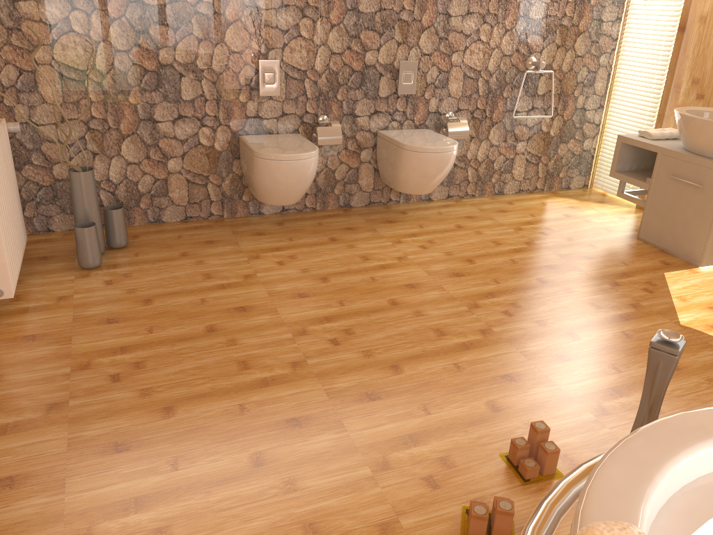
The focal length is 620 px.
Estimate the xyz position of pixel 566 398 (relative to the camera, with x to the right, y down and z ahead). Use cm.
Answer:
(75, 47, 221)

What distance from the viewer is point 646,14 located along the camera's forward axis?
4121mm

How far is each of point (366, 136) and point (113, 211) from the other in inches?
62.9

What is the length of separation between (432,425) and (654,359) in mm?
717

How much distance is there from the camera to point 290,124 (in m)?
3.70

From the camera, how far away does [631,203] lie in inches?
176

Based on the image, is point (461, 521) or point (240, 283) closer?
point (461, 521)

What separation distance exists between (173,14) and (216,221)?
3.83 feet

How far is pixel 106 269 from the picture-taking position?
3041 millimetres

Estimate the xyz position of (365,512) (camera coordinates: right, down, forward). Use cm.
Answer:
(2, 67, 168)

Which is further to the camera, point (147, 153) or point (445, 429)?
point (147, 153)

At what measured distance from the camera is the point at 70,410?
203cm

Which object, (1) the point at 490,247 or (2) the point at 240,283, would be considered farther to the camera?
(1) the point at 490,247

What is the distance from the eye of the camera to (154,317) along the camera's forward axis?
263 centimetres

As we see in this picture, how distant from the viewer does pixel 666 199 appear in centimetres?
356

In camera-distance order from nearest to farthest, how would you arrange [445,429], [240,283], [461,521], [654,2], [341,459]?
[461,521] < [341,459] < [445,429] < [240,283] < [654,2]

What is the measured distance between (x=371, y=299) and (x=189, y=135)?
1.50 metres

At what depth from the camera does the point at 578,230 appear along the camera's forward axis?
3883mm

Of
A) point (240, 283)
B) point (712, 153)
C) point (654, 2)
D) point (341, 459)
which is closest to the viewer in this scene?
point (341, 459)

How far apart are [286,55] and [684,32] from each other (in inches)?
98.5

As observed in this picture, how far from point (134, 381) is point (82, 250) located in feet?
3.50

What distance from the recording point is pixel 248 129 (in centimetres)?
362

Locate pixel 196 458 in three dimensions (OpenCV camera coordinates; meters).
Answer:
(-0.48, 0.57, 1.85)
